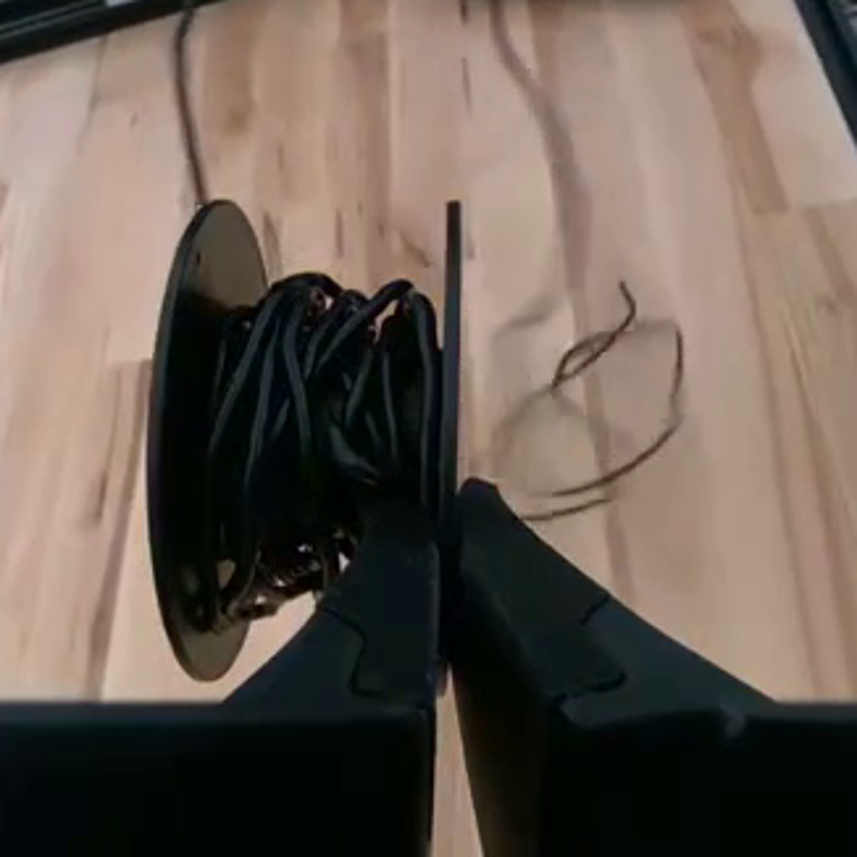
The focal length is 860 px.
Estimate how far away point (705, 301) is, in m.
0.385
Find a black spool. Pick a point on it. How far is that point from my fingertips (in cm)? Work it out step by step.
Where the fingertips would meet: pixel (427, 540), depth ≈ 11.0 cm
Black spool: pixel (287, 469), depth ≈ 11.9 cm
Forward = object depth - fingertip depth = 11.9 - 11.0 = 0.9 cm
Right of the fingertips ≈ -1.9 cm
Down from the fingertips ≈ -0.8 cm
Straight-line distance = √(forward² + right² + down²) = √(0.9² + (-1.9)² + (-0.8)²) = 2.2 cm
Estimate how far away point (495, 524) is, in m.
0.094
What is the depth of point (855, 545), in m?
0.313
